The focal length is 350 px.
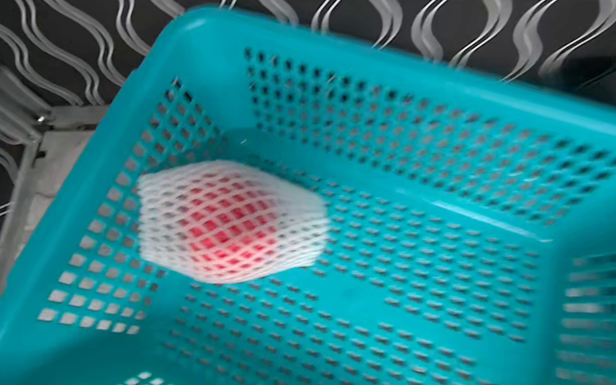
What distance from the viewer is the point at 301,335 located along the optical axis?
262mm

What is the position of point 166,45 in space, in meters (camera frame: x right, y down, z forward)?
(-0.095, -0.091, 0.241)

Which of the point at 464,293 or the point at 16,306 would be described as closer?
the point at 16,306

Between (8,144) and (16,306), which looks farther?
(8,144)

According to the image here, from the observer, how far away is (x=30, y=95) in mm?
365

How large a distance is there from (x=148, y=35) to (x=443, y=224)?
0.288 metres

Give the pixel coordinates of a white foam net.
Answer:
(233, 221)

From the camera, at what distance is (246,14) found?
0.246 metres

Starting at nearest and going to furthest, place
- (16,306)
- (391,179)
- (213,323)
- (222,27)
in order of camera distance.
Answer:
(16,306)
(222,27)
(213,323)
(391,179)

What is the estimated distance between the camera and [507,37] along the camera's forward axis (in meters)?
0.270

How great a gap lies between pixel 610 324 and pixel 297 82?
0.849 feet

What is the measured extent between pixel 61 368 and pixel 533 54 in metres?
0.390

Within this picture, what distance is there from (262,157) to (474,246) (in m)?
0.193

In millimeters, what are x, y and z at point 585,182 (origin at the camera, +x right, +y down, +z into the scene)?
(186, -6, 231)

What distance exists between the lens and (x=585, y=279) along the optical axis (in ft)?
0.790

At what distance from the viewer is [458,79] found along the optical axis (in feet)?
0.724

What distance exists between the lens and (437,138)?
0.819 ft

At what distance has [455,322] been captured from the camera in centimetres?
25.6
